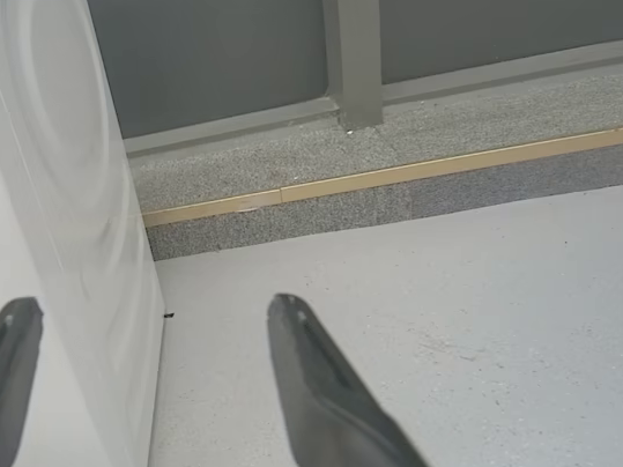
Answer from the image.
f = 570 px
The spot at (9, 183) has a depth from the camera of 1.3 feet.
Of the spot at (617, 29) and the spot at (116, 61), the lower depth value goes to the spot at (116, 61).
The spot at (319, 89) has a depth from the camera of 4.5 feet.
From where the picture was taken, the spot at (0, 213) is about 1.3 feet away.
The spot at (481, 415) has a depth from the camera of 2.5 feet.
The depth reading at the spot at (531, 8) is 4.6 feet.
